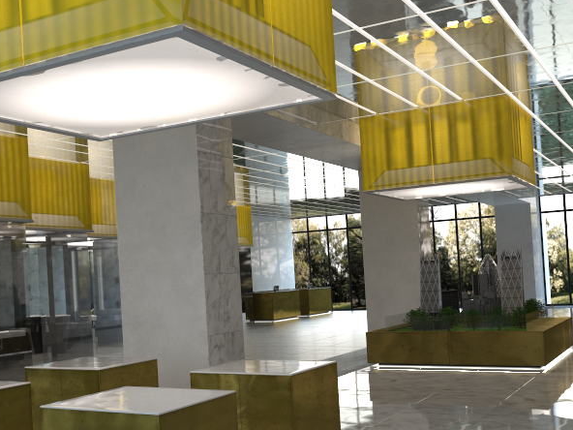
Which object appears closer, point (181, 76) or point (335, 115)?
point (181, 76)

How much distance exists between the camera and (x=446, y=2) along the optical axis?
1270 cm

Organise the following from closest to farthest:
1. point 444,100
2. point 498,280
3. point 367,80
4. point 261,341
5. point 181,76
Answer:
1. point 181,76
2. point 367,80
3. point 444,100
4. point 498,280
5. point 261,341

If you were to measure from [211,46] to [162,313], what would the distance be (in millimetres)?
7697

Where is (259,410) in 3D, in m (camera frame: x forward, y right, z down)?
(9.81, -0.30, 2.26)

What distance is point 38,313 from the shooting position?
89.5 feet

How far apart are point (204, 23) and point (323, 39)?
9.13 ft

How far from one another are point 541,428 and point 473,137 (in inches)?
343

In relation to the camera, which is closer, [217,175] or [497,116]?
[217,175]

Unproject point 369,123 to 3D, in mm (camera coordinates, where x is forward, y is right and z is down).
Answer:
(20958, 1802, -2108)

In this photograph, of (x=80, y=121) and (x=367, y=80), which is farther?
(x=367, y=80)

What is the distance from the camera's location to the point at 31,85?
24.4 feet

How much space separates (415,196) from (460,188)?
1.53 m

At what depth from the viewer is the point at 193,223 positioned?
13678 mm

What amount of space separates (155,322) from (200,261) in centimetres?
134

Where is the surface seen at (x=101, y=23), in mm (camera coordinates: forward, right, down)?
(6579, -1434, -1535)

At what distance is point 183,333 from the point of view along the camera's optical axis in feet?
44.8

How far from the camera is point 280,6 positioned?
26.8 ft

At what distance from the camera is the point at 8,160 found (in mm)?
18436

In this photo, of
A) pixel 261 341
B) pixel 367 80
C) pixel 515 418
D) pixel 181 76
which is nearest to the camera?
pixel 181 76

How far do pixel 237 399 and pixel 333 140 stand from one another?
37.8ft

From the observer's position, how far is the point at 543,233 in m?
51.3

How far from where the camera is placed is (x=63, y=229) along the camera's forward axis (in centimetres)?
2277
